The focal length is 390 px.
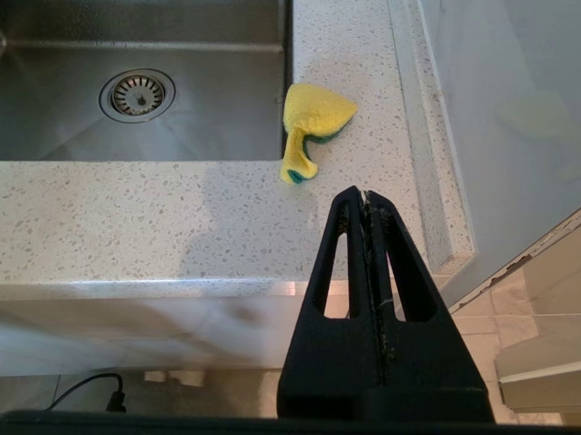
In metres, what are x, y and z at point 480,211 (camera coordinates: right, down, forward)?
(0.102, -0.003, 0.200)

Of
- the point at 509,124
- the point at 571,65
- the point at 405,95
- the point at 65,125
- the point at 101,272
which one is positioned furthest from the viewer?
the point at 65,125

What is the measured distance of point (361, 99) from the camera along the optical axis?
0.306 metres

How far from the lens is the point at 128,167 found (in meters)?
0.274

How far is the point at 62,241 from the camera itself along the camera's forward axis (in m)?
0.244

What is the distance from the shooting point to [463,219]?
0.213 meters

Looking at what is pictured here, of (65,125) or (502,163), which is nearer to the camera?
(502,163)

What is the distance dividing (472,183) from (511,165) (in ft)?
0.118

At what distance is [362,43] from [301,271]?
22.1 centimetres

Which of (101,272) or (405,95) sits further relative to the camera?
(405,95)

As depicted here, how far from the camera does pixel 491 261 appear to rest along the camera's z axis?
0.191 meters

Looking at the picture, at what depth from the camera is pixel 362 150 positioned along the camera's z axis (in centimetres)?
28.1

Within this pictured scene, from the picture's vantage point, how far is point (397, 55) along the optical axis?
319mm

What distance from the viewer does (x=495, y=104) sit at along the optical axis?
185 mm

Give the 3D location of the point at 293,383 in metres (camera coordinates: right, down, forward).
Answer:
(0.001, 0.030, 0.069)

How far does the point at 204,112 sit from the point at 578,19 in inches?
20.85

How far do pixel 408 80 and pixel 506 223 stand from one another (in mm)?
155

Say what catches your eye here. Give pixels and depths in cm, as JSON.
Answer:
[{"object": "sponge", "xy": [312, 121], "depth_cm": 27.5}]
